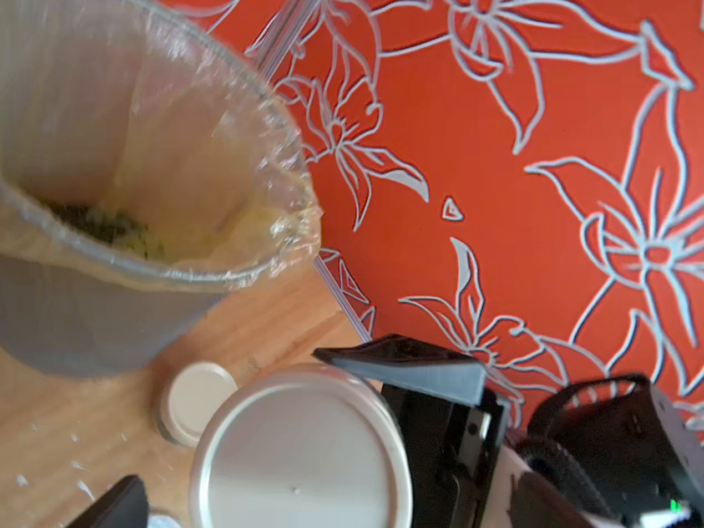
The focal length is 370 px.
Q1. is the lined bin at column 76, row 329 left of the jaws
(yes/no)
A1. yes

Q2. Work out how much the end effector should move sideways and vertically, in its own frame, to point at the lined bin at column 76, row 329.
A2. 217 mm left, 93 mm down

